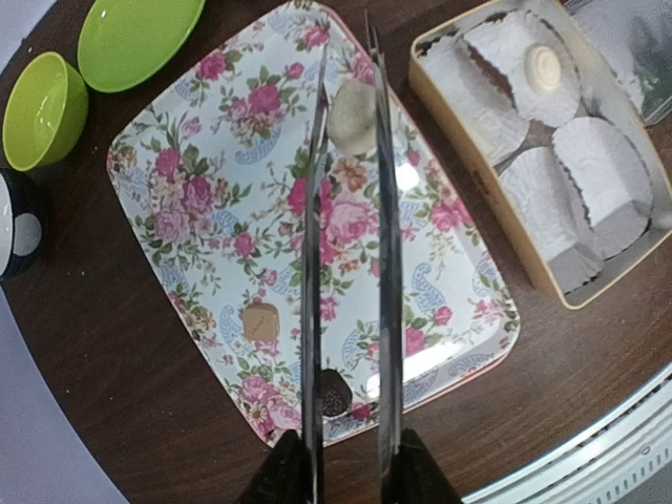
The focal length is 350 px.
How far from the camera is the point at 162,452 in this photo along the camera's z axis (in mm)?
295

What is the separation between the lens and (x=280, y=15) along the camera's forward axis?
0.213 metres

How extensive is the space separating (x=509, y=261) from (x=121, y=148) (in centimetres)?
31.8

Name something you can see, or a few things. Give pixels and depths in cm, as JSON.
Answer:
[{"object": "floral tray", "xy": [190, 209], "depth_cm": 25.1}]

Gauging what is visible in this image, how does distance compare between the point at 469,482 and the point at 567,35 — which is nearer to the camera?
the point at 567,35

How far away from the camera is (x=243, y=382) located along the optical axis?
10.28 inches

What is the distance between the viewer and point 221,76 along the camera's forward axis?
23.5cm

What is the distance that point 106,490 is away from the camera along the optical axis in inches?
12.37

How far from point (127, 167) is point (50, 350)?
0.797 ft

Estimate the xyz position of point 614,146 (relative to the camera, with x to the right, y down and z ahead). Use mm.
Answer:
(197, -85, 198)

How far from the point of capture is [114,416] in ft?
0.978

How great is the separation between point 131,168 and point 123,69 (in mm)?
98

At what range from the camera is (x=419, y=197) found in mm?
230

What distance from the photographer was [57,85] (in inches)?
9.66

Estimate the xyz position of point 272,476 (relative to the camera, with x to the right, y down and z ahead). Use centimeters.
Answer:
(-1.6, 4.6, 6.6)

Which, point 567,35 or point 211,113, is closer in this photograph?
point 567,35

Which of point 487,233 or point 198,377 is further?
point 198,377

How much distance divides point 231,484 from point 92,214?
0.952 feet
